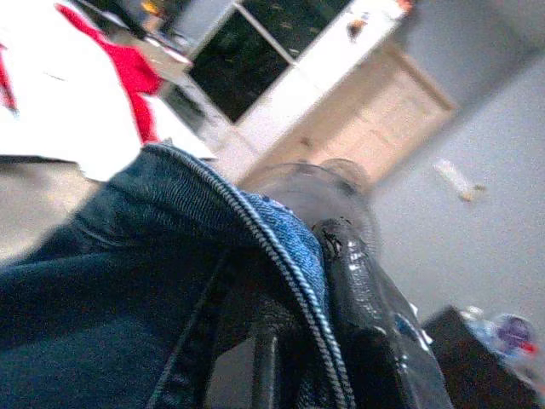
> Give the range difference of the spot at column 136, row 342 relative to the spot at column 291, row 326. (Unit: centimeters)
3.1 centimeters
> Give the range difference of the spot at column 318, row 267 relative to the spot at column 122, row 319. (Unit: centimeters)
-2.5 centimeters
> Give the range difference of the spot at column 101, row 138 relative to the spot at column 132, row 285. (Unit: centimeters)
44.7 centimeters
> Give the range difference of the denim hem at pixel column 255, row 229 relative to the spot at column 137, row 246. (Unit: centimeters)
-3.0 centimeters
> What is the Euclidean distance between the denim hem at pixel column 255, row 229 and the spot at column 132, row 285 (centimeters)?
4.9 centimeters
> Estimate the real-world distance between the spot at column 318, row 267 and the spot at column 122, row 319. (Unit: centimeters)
5.8 centimeters
